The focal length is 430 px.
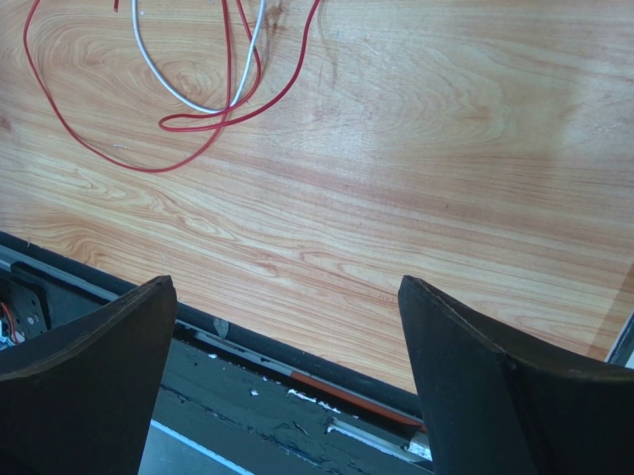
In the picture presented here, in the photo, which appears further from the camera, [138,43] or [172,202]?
[172,202]

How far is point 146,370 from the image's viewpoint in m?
0.117

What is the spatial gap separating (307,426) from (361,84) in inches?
9.74

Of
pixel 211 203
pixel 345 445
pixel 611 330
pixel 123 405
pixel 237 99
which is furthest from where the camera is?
pixel 345 445

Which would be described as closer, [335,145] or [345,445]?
[335,145]

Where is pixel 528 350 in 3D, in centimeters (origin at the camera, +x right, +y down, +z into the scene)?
(4.0, 2.2, 8.4)

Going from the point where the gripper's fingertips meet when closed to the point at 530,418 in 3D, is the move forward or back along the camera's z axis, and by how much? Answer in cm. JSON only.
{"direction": "back", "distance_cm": 8.0}

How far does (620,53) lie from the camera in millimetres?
163

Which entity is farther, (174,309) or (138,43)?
(138,43)

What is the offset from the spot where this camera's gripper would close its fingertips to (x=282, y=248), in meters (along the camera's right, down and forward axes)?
(-0.011, -0.010, 0.116)

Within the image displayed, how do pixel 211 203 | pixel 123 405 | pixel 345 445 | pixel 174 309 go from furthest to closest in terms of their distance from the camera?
pixel 345 445 > pixel 211 203 > pixel 174 309 > pixel 123 405

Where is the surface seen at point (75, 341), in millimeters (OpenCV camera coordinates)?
(-50, 22, 85)

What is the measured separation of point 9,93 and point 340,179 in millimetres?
278

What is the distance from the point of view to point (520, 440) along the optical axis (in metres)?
0.073

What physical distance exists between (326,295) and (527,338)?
17.7cm

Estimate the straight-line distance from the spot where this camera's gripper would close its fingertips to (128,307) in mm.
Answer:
57

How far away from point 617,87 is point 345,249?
141 mm

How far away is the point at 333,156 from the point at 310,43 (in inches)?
2.23

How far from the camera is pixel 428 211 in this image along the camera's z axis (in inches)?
8.56

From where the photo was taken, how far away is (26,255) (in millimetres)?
413

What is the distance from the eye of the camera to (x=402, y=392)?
289 millimetres

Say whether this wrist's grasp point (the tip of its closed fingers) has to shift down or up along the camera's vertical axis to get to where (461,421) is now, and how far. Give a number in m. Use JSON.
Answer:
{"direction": "down", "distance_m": 0.024}

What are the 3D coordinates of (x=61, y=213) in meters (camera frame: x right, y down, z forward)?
(-0.218, -0.021, 0.348)

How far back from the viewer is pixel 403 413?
296 mm

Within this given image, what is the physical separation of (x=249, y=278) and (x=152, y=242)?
0.087 meters

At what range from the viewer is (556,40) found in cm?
16.9

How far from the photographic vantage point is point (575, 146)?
0.181m
